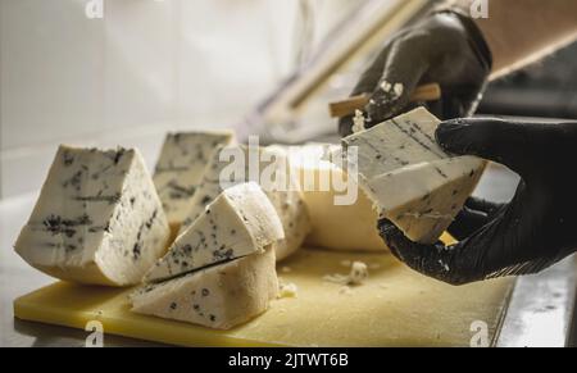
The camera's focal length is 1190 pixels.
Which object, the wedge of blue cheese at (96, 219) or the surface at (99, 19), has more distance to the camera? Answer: The surface at (99, 19)
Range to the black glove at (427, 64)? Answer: 978mm
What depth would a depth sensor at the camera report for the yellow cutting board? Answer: 862mm
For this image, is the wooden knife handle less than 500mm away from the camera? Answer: No
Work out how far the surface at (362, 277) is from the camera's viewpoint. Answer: 943mm
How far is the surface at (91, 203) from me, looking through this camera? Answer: 900mm
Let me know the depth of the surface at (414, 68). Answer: 959mm
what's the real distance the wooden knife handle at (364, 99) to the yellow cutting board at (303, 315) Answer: 197mm
